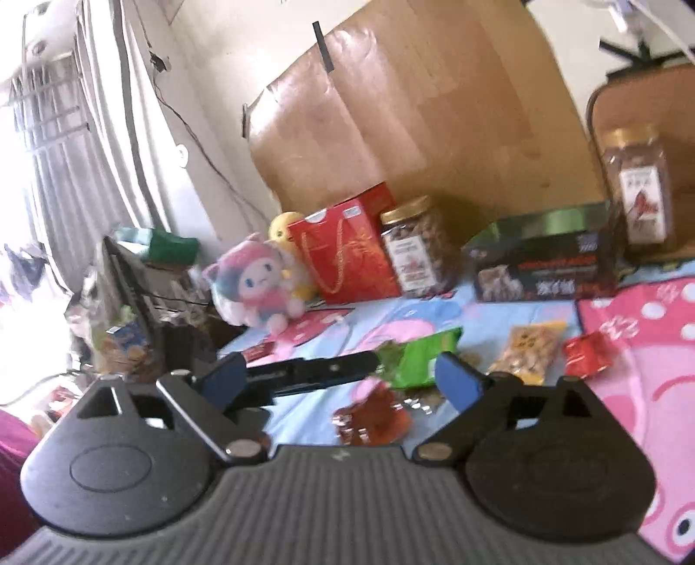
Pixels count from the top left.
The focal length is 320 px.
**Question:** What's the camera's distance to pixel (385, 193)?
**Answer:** 0.583 meters.

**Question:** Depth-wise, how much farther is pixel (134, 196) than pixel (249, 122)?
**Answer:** 0.368 meters.

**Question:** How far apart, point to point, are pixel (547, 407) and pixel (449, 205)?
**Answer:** 0.558 meters.

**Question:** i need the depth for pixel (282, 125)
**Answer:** 0.723 meters.

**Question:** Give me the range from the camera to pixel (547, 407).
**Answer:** 0.064 meters.

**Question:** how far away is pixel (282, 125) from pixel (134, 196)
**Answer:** 0.852 meters.

